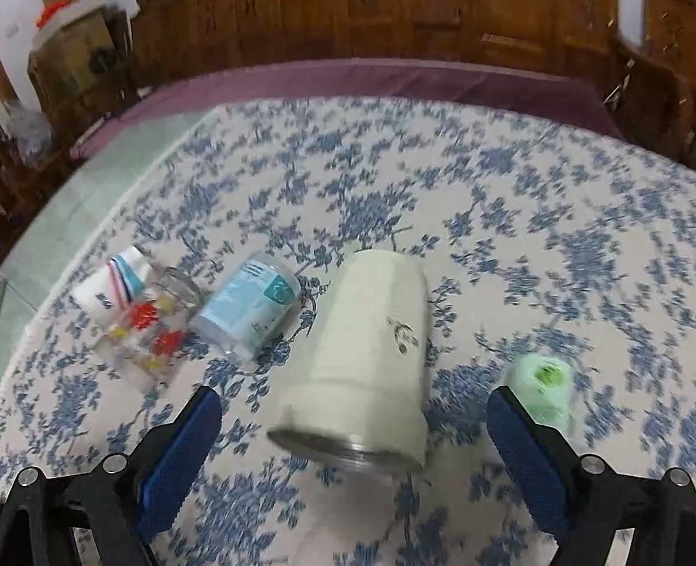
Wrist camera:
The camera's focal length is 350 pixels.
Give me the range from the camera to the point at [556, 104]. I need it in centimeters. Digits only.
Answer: 70.3
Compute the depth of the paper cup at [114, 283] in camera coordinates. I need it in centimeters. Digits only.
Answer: 29.8
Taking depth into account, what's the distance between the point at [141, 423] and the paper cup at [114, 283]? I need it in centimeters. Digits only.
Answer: 14.3
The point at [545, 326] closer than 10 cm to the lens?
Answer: No
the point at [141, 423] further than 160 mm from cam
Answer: Yes
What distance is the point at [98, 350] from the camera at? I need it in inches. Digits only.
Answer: 12.1
